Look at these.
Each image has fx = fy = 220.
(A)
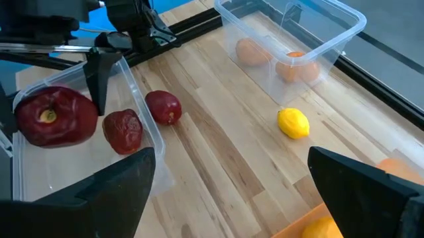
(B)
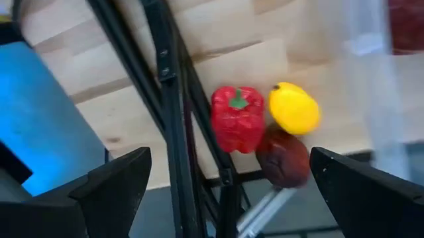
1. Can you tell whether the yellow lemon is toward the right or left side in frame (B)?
right
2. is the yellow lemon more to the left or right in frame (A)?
right
